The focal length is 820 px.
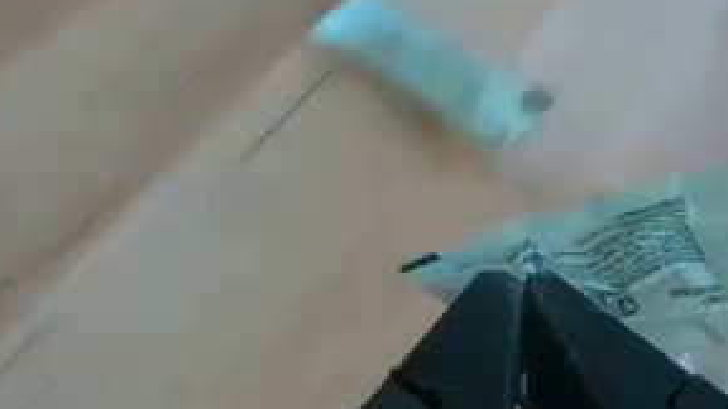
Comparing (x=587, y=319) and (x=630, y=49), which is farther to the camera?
(x=630, y=49)

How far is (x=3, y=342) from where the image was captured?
166 mm

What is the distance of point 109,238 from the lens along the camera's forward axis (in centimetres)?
17.9

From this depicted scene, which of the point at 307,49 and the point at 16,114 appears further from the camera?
the point at 307,49

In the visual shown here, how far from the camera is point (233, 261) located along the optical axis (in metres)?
0.18

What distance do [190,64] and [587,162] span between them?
102 mm

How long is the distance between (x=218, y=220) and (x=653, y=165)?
11.2cm

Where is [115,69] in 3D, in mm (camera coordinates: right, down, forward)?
(-57, -32, 200)

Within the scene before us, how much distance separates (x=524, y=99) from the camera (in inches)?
8.06

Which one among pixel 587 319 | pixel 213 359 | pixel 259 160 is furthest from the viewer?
pixel 259 160

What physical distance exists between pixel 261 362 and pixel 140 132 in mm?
60

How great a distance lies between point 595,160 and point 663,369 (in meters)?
0.14

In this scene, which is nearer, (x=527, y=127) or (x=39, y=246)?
(x=39, y=246)

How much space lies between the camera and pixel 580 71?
22.4cm

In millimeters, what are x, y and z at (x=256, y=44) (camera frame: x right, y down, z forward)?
(-26, -40, 210)

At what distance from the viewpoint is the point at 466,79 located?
8.07 inches

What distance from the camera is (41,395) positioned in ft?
0.53

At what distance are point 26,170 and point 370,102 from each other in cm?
7.9

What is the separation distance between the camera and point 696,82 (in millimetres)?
230

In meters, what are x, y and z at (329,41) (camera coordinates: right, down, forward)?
(-0.008, -0.042, 0.214)

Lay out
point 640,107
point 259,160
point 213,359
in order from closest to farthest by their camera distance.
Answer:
point 213,359 < point 259,160 < point 640,107

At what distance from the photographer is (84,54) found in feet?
0.66

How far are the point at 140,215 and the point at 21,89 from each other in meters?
0.04
